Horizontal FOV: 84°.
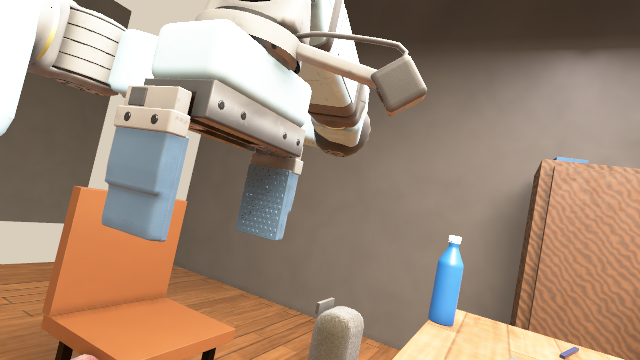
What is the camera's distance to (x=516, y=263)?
2570 millimetres

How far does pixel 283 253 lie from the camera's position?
11.318ft

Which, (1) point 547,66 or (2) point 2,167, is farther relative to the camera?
(2) point 2,167

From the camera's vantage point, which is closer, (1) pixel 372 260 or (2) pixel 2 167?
(1) pixel 372 260

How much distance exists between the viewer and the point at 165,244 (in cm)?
159.7

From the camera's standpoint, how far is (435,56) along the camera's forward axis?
3.07 metres

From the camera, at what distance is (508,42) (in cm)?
282.2

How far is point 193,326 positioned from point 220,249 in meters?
2.50

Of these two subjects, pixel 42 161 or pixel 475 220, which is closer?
pixel 475 220

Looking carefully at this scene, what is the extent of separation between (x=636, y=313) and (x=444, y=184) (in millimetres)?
1409

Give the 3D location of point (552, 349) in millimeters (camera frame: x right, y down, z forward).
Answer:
(612, 446, 938)

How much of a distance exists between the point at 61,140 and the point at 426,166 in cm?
490.4

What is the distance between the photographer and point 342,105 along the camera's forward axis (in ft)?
1.32

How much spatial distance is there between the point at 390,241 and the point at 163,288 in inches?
74.79

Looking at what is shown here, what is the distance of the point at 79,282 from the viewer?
50.80 inches

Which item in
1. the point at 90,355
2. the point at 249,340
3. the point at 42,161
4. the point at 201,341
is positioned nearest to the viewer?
the point at 90,355

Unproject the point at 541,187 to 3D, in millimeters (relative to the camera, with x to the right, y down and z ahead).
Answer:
(1256, 43, 2022)

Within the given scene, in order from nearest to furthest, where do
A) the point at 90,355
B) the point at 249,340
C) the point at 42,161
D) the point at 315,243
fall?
the point at 90,355
the point at 249,340
the point at 315,243
the point at 42,161

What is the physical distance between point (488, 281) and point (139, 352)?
237.3cm

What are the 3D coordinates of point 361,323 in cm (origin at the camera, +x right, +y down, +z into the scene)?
(23.2, 80.2, 199.3)

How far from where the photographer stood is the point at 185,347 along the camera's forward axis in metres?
1.21

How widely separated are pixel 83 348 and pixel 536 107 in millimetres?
3016

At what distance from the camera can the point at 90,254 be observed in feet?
4.30
